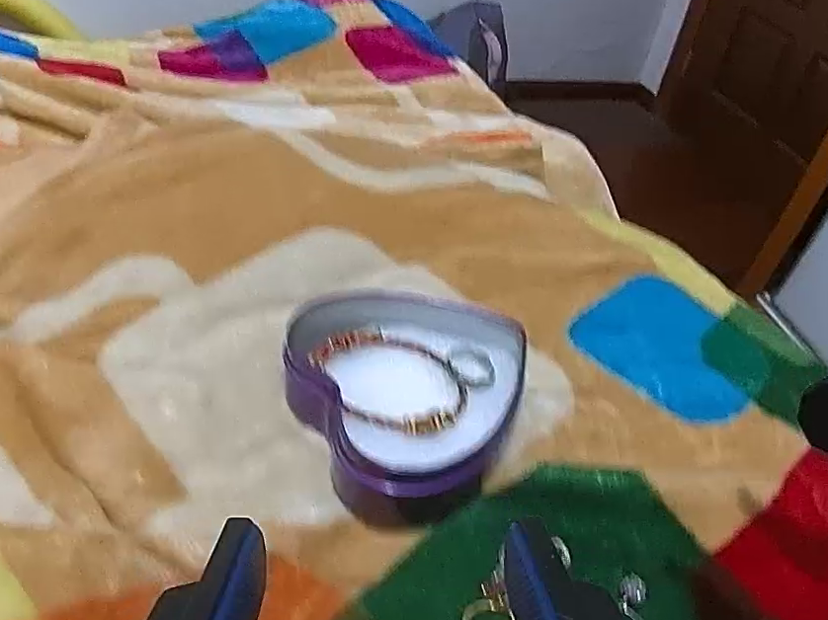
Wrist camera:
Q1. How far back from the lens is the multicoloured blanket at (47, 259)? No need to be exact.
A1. about 11 inches

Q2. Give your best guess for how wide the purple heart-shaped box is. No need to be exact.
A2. about 4 inches

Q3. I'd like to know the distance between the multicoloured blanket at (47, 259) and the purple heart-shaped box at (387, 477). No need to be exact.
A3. about 8 inches

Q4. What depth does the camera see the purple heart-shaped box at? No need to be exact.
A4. about 8 inches

